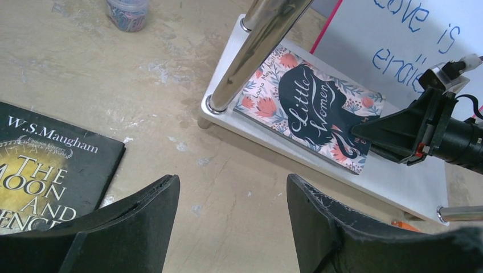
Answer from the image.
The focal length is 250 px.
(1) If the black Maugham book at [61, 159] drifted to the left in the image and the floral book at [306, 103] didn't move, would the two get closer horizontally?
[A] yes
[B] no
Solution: [B] no
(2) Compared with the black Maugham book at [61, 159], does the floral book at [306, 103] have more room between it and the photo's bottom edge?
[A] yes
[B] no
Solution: [A] yes
